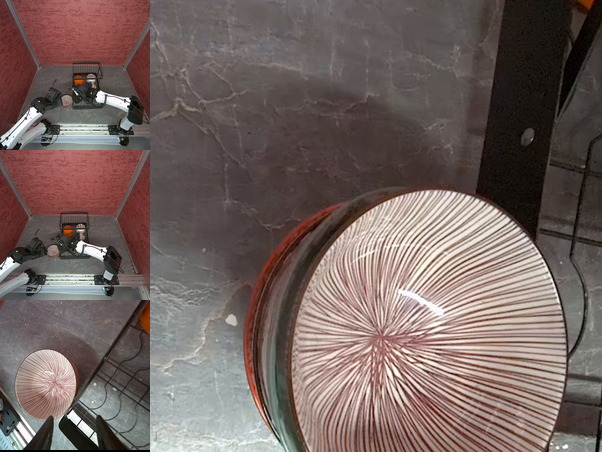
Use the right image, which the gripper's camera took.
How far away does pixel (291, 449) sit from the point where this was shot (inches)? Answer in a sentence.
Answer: The camera is separated from pixel (291, 449) by 6.1 inches.
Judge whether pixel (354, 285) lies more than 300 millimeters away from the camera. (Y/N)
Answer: N
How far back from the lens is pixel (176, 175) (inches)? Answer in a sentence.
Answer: Pixel (176, 175) lies at roughly 8.9 inches from the camera.
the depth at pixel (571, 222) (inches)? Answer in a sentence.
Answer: In camera coordinates, pixel (571, 222) has a depth of 12.6 inches.
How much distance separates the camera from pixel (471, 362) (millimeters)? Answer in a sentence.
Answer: The camera is separated from pixel (471, 362) by 210 millimeters.
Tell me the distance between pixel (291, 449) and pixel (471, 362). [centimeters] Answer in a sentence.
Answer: The direct distance between pixel (291, 449) and pixel (471, 362) works out to 9.2 centimeters.
